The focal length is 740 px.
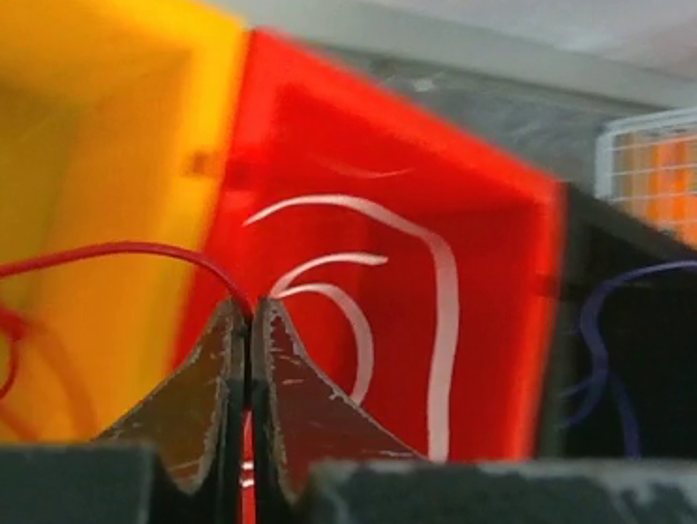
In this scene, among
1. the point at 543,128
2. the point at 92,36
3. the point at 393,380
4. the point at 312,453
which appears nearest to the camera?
the point at 312,453

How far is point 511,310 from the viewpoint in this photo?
23.0 centimetres

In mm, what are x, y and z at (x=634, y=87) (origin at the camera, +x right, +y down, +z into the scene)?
(162, -101, 437)

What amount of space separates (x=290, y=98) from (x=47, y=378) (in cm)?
9.0

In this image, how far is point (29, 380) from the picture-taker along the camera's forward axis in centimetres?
18.4

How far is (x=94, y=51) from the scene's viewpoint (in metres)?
0.16

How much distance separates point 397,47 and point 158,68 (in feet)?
0.58

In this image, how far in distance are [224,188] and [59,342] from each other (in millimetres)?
59

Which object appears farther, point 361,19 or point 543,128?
point 543,128

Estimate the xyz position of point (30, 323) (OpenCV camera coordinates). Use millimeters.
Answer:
(-86, 17, 192)

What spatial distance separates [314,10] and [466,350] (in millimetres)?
147

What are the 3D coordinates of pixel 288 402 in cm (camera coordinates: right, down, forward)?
(-0.8, 1.7, 9.2)

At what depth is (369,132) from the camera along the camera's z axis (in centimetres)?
19.0

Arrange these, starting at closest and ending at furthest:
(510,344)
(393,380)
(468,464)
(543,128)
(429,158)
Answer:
(468,464)
(429,158)
(510,344)
(393,380)
(543,128)

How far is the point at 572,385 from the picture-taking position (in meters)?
0.30

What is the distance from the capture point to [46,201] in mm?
200

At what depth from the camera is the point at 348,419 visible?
0.09 meters

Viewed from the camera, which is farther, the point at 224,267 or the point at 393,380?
the point at 393,380

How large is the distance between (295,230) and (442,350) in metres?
0.06

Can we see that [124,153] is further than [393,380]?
No

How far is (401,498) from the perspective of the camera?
0.03 meters

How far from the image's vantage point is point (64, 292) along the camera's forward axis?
0.18 meters

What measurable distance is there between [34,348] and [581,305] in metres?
0.20
